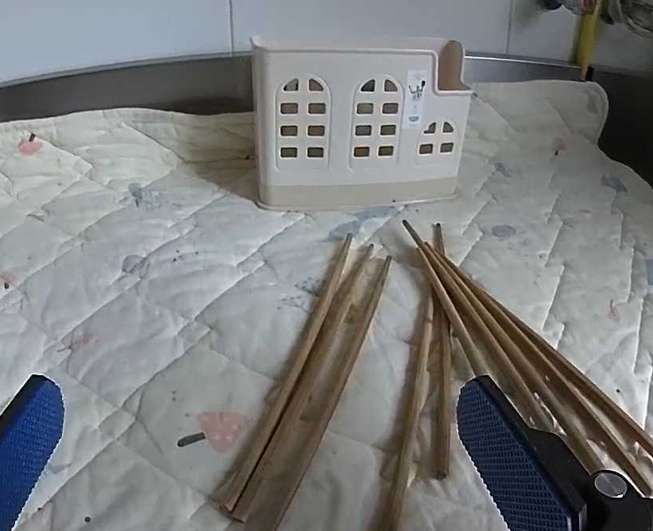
(1) The spot at (618, 424) is how far from the spot at (130, 4) in inches? Format: JSON
Solution: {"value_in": 20.9}
(2) The quilt at (98, 285) and the spot at (219, 312): distance in inches? Format: JSON
Solution: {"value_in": 3.8}
(3) depth from camera for the quilt at (98, 285)
Report lengths in inches. Format: JSON
Solution: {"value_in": 12.7}
